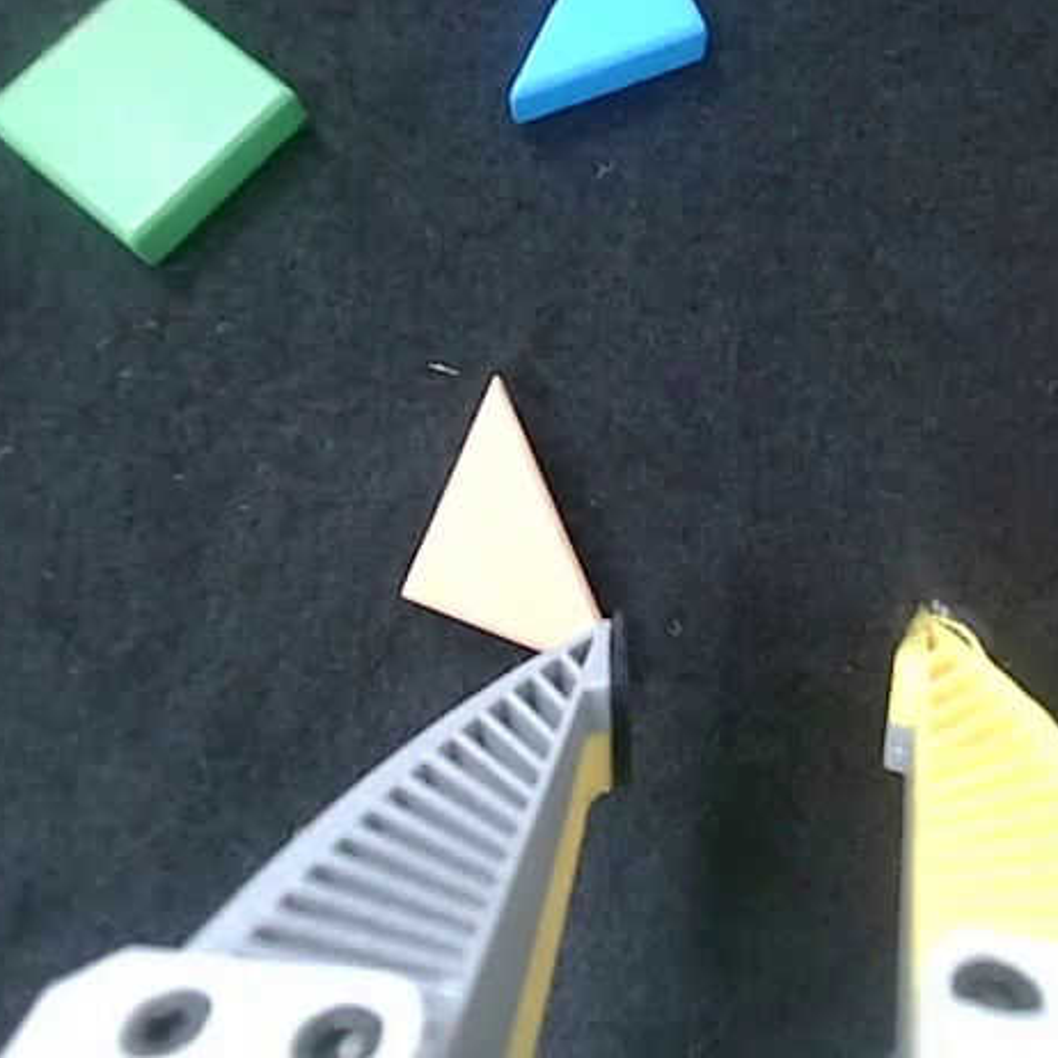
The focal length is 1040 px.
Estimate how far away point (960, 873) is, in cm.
9.4
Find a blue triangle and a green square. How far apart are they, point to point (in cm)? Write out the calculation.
Blue triangle: at (621, 26), depth ≈ 16.9 cm
Green square: at (143, 113), depth ≈ 16.1 cm
Offset across the image ≈ 7.5 cm
Depth offset = 16.9 - 16.1 = 0.8 cm
Total distance = √(offset across the image² + depth offset²) = √(7.5² + 0.8²) = 7.5 cm
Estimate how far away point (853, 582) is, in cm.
15.4
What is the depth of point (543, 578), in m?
0.15
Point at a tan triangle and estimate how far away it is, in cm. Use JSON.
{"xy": [495, 566], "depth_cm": 14.6}
